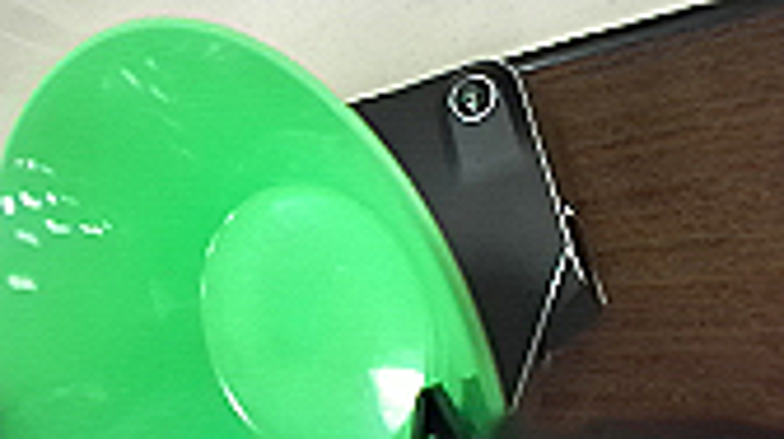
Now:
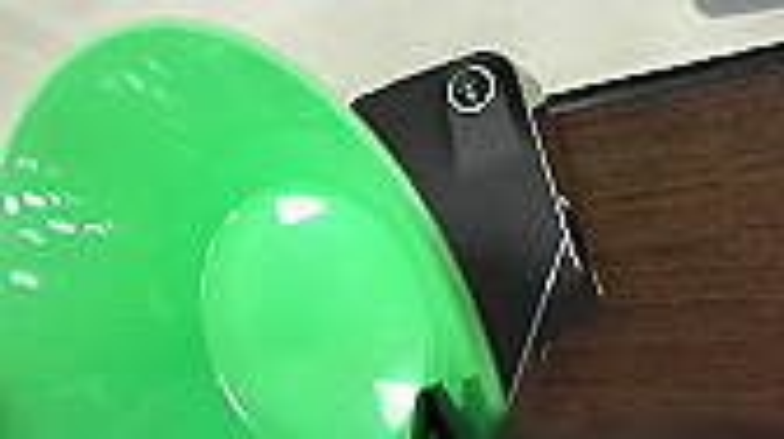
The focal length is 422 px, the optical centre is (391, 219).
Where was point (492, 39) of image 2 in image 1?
out of view
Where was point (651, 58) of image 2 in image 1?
[633, 7]
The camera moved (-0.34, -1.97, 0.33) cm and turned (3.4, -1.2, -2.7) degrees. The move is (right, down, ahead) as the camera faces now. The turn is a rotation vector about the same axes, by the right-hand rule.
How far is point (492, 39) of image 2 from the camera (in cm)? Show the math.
Match in image 1: out of view, so can't triangulate
Estimated depth ≈ 78.9 cm
